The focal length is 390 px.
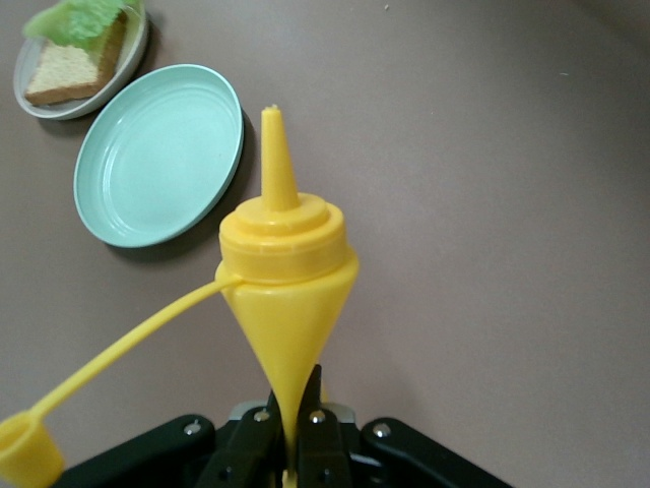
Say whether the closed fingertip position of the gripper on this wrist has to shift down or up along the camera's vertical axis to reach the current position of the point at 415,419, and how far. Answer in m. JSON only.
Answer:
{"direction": "down", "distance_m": 0.058}

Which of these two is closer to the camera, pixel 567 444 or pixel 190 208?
pixel 567 444

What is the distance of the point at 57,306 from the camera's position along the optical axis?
39.8cm

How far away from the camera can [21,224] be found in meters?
0.45

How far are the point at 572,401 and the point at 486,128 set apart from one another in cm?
20.3

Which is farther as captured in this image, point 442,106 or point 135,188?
point 135,188

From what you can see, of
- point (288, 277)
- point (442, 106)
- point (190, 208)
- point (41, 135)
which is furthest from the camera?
point (41, 135)

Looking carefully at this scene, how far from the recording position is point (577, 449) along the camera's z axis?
0.23 meters

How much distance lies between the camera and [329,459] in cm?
9.3

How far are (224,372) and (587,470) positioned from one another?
255 mm

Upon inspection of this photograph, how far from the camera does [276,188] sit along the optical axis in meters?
0.11

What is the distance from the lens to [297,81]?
38.3 cm

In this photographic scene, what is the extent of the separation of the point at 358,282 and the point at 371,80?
186 millimetres

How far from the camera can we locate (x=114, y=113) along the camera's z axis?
0.42m

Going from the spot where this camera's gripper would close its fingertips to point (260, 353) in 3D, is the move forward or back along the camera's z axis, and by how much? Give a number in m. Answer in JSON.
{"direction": "back", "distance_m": 0.049}

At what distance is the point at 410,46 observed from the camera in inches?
13.96

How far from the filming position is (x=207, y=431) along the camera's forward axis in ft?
0.36

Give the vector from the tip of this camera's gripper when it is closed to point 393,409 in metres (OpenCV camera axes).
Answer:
(0.057, 0.054, 0.108)

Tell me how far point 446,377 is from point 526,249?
0.11 m

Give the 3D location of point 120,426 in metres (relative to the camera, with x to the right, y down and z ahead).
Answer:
(-0.179, 0.156, 0.336)

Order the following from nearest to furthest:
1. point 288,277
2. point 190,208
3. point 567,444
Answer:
point 288,277 → point 567,444 → point 190,208

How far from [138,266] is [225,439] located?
30.9 centimetres

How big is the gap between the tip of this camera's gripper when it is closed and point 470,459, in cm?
15.4

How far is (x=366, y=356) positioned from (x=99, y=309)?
10.56 inches

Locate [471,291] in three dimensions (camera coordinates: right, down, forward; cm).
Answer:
(10.3, 3.2, 27.9)

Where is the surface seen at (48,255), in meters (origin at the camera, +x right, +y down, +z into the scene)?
(-0.304, 0.011, 0.424)
